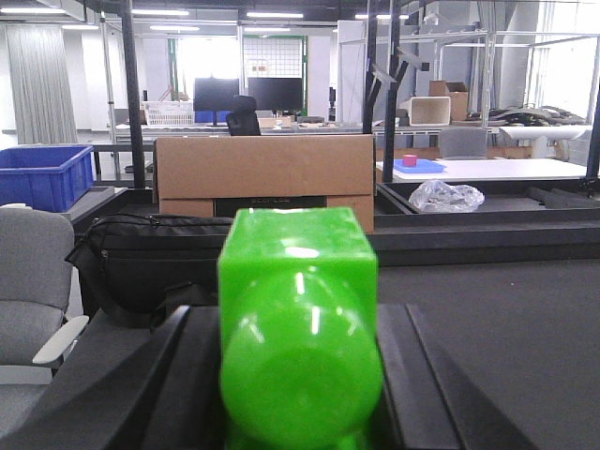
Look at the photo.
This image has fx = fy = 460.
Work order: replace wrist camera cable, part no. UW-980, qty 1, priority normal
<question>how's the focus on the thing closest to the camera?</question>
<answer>The closest object looks soft and a bit blurred.</answer>
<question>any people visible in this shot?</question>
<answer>No, nobody in view.</answer>
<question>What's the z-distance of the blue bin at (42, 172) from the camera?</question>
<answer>That's 139 centimeters.</answer>
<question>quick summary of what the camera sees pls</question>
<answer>A shiny green object is held up close between dark gripper fingers over a dark surface, with a cardboard box, a blue bin, a grey chair and monitors in a workshop-like room behind.</answer>
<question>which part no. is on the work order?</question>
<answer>UW-980</answer>
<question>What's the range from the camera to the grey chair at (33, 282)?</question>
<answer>113 centimeters, roughly.</answer>
